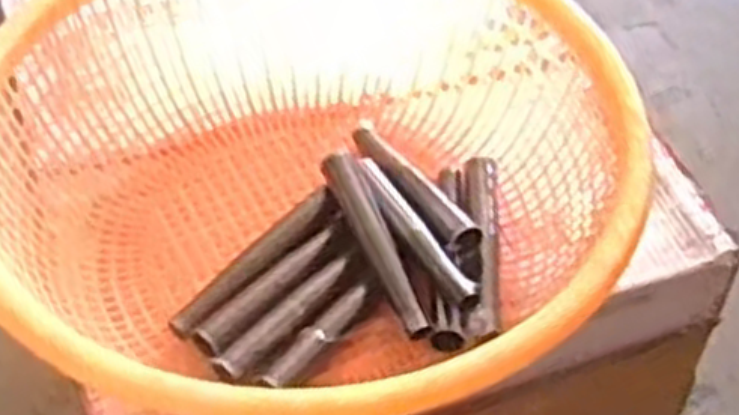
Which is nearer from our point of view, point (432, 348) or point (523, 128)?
point (432, 348)

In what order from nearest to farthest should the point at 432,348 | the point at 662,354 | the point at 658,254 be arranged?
the point at 432,348
the point at 658,254
the point at 662,354

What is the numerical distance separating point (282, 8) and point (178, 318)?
0.254 m

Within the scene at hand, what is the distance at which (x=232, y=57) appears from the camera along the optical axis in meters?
0.813

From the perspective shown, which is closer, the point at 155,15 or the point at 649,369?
the point at 155,15

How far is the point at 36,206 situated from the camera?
694 mm

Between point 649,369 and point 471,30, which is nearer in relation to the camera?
point 471,30

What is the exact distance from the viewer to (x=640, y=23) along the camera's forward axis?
4.355 feet

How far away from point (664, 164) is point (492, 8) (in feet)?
0.564

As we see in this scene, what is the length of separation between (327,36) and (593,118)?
22.1 centimetres

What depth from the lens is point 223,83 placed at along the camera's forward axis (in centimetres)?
81.7

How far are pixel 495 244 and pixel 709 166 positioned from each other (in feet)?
1.933

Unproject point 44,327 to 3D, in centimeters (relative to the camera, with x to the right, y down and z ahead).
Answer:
(-16.1, 5.9, 54.3)

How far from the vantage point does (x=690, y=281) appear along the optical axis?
0.749 metres

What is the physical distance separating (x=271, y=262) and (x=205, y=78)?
17.8cm

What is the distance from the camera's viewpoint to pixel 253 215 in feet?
2.480

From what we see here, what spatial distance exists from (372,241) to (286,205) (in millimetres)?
94

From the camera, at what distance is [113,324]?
0.689m

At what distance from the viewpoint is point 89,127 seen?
0.758 meters

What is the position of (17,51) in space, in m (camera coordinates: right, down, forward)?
(-0.221, -0.098, 0.690)

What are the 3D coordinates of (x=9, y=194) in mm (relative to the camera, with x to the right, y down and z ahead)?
(-217, -8, 663)

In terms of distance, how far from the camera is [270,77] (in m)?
0.823

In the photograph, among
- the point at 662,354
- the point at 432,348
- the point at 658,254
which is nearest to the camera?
the point at 432,348
